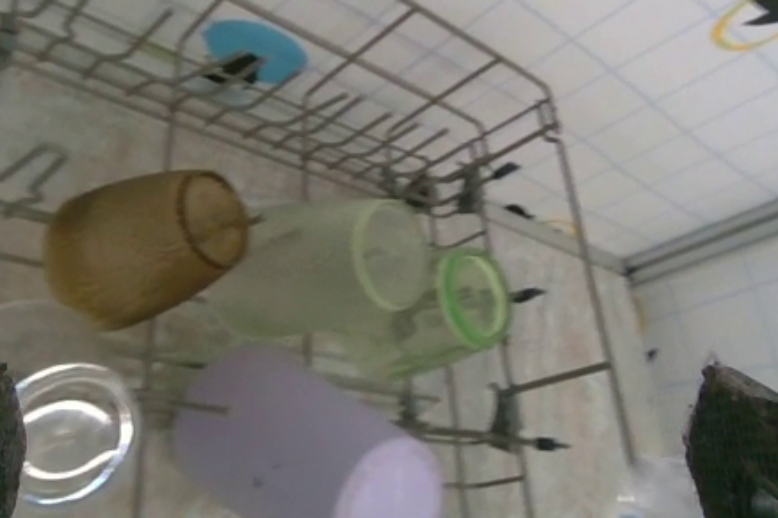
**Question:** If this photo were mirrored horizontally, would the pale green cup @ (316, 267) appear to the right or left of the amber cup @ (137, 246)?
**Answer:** left

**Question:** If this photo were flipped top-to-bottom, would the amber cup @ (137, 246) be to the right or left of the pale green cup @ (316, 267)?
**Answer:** left

